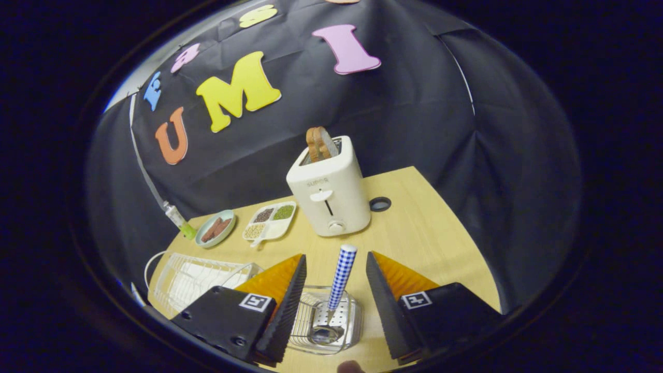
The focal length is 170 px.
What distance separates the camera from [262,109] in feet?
1.518

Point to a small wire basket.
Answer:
(352, 323)

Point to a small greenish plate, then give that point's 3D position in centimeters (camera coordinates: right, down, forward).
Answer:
(206, 239), at (-46.3, 19.9, 43.1)

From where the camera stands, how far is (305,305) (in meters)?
0.195

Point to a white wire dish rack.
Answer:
(175, 276)

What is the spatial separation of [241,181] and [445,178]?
0.861 metres

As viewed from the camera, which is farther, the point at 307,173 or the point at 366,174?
the point at 366,174

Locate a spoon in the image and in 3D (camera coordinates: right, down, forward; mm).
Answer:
[339,283], at (3, 85, 114)

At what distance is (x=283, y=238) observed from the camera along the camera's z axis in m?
0.369

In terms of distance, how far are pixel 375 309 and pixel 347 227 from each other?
17.6 centimetres

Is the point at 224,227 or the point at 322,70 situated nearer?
the point at 322,70

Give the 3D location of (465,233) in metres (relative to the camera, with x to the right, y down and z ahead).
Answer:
(0.225, 0.086, 0.215)

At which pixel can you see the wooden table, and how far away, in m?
(424, 243), 0.238 m

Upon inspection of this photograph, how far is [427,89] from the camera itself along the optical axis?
0.400 m

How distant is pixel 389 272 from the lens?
104mm

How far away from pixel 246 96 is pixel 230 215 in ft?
1.690

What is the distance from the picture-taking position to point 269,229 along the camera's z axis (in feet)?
1.327

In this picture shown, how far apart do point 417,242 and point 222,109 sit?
0.757 m

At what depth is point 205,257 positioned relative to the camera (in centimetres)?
36.6

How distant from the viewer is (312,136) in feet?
0.995

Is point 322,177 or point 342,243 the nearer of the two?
point 322,177

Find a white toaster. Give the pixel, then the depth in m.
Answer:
[331, 199], 0.267 m

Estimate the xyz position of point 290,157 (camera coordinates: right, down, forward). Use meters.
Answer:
(-0.163, -0.137, 0.567)
